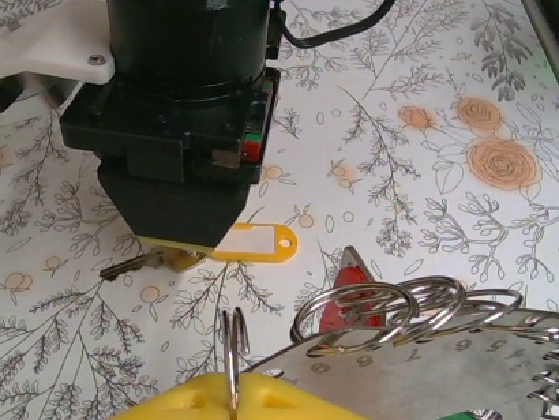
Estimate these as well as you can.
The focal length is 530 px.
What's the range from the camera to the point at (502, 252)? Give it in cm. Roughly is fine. 28 centimetres
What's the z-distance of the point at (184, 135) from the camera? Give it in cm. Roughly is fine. 17 centimetres
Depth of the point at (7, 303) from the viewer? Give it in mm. 247 millimetres
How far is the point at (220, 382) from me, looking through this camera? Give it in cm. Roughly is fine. 9 centimetres
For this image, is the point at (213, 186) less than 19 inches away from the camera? Yep
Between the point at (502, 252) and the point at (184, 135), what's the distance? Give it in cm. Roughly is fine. 19 centimetres
